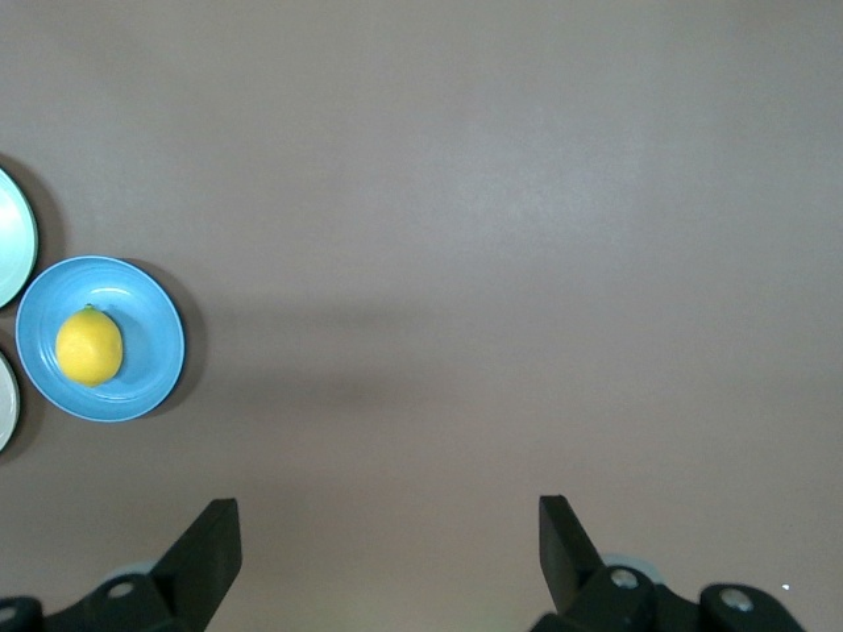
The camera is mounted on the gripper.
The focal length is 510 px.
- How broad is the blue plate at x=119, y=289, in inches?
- It's about 7.8 in across.
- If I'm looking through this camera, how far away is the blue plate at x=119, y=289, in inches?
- 23.5 in, roughly.
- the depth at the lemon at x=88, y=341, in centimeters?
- Its depth is about 55.5 cm.
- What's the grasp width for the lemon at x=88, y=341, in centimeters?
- Approximately 7.6 cm.
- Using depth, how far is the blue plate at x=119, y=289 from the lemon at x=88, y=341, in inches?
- Looks like 2.9 in.
